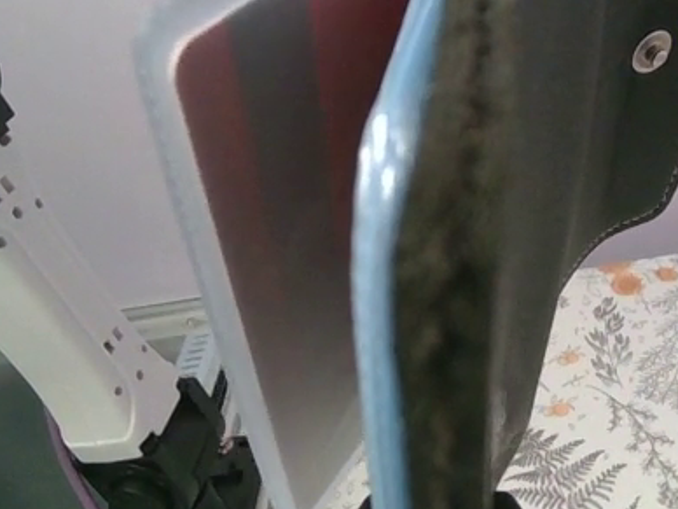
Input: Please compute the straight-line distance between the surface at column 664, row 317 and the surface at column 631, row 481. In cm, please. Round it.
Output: ~17cm
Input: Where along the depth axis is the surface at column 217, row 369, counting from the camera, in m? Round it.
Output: ~0.74m
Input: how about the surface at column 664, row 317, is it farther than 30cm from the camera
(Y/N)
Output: Y
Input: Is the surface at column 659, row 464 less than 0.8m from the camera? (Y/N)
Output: Y
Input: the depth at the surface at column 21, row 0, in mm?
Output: ~672mm
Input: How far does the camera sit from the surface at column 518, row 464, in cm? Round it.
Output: ~55cm
